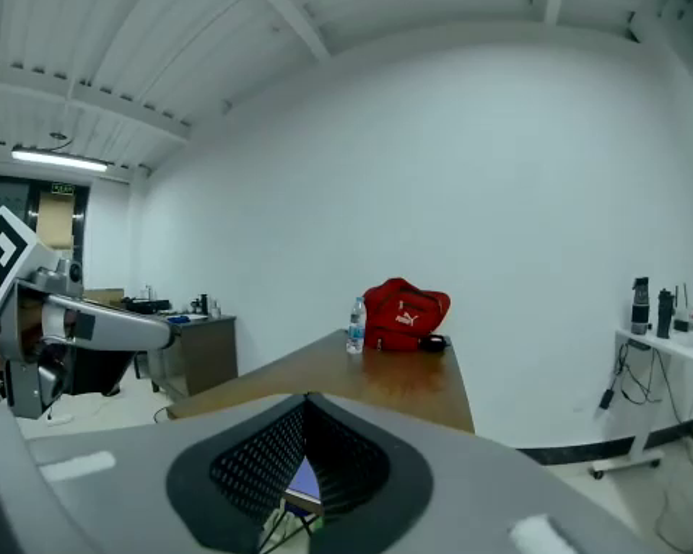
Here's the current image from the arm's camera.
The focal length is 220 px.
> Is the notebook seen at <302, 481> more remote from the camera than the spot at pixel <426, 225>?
no
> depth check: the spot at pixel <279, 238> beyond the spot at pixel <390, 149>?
yes
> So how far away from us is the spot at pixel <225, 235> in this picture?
approx. 5.3 feet
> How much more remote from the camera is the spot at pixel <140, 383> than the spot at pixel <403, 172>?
approx. 1.1 feet
